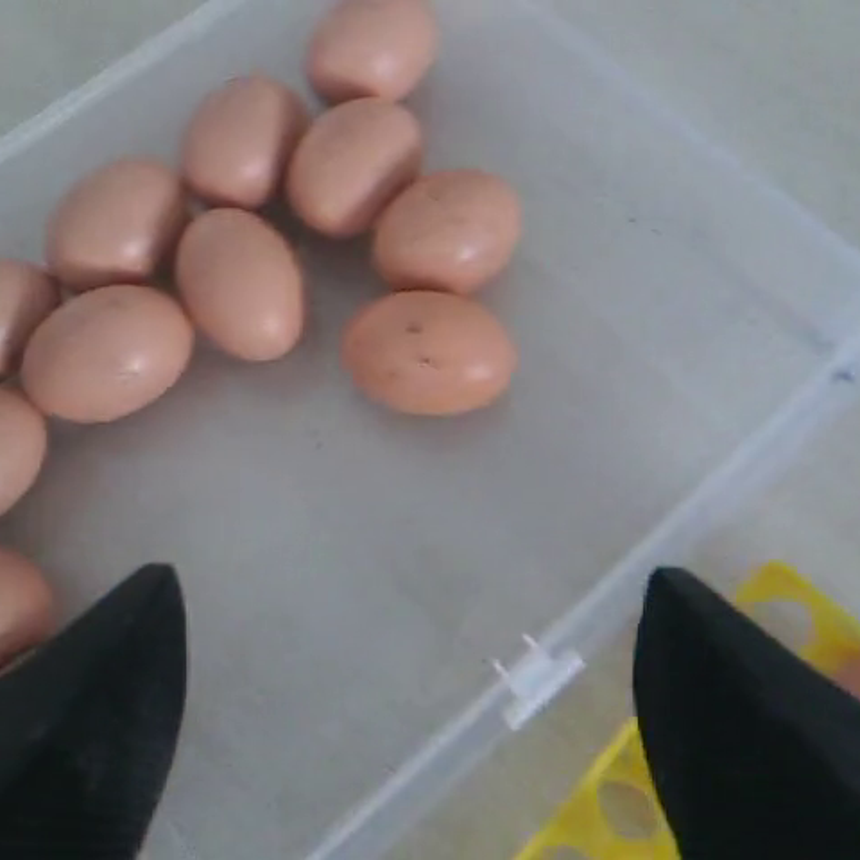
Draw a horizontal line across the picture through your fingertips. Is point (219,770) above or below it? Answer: Below
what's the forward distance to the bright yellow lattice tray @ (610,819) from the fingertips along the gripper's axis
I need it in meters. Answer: 0.110 meters
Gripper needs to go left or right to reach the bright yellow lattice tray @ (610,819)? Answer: Right
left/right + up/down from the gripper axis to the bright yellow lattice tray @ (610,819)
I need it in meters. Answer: Right 0.060 meters / down 0.148 meters
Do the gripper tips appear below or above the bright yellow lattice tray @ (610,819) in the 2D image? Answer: Above
